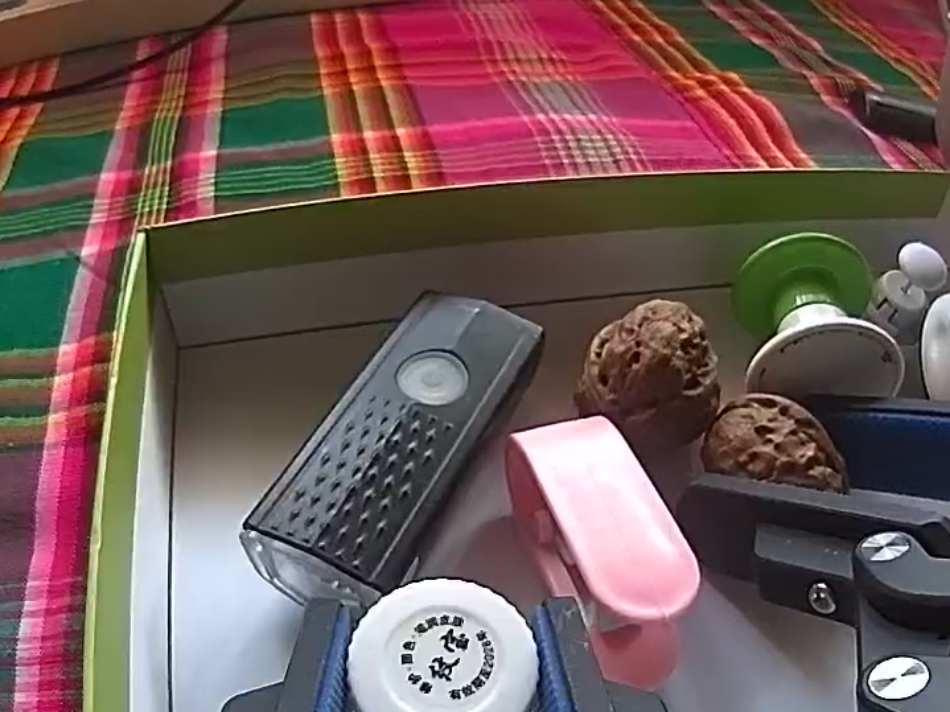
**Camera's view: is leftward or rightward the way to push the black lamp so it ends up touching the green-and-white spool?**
rightward

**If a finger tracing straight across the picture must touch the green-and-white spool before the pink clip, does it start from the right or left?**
right

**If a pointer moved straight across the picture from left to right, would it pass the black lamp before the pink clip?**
yes

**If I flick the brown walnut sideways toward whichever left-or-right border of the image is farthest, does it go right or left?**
left

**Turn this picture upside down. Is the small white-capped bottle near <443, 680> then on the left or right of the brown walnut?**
right

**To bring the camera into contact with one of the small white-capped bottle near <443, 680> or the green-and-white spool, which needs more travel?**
the green-and-white spool

